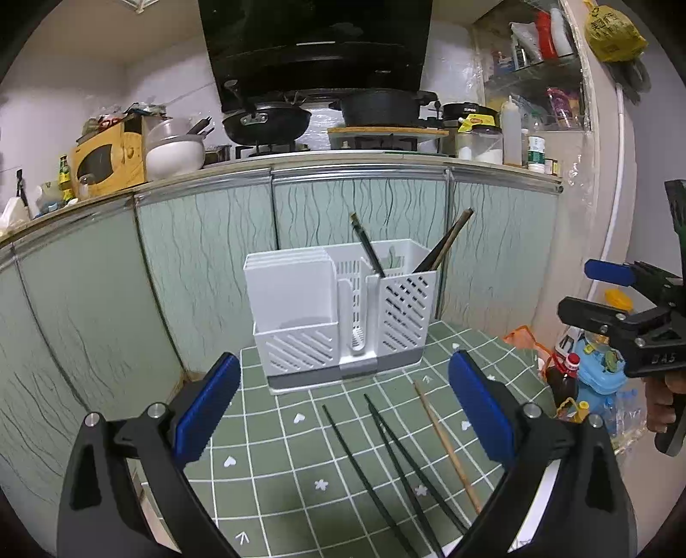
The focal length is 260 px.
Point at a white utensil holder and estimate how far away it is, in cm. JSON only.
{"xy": [380, 332], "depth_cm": 34.4}
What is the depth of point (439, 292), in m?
0.73
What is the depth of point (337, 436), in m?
0.28
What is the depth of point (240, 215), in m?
0.63
